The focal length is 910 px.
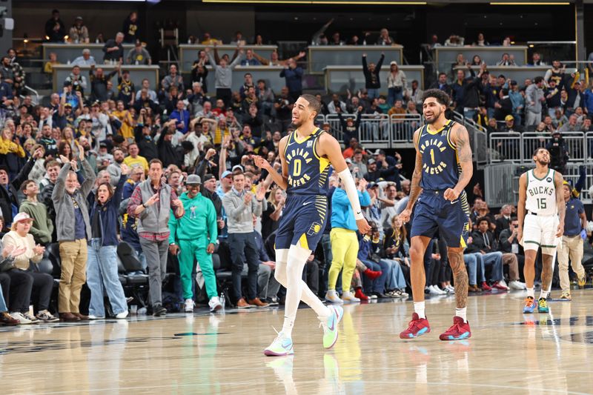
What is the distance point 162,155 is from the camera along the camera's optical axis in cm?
1892

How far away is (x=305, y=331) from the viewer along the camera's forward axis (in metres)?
9.84

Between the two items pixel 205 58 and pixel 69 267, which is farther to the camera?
pixel 205 58

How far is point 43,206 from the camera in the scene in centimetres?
1331

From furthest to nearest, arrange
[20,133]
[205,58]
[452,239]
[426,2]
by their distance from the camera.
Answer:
[426,2]
[205,58]
[20,133]
[452,239]

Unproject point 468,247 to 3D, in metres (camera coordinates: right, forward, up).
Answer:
(3.58, 18.94, -1.05)

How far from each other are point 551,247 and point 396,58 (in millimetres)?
18264

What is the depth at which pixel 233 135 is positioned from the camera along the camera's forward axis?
20141 millimetres

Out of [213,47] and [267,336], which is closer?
[267,336]

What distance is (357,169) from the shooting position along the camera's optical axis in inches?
709

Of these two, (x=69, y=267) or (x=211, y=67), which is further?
(x=211, y=67)

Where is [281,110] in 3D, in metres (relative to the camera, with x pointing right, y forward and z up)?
(-0.40, 24.27, 2.31)

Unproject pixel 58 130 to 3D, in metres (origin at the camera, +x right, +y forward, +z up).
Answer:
(-4.44, 17.03, 1.26)

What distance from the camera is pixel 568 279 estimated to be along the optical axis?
14.5m

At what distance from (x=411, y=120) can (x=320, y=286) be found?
34.6ft

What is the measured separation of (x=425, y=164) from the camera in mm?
8984

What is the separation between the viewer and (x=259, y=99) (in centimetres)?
2462

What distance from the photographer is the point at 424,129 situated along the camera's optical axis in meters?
9.12

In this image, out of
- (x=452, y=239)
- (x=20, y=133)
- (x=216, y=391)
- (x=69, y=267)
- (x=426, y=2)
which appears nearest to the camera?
(x=216, y=391)

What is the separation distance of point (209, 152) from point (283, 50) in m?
15.3

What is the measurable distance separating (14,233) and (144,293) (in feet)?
9.28

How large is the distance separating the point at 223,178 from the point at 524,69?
1719cm

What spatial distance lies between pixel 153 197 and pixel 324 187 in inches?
229
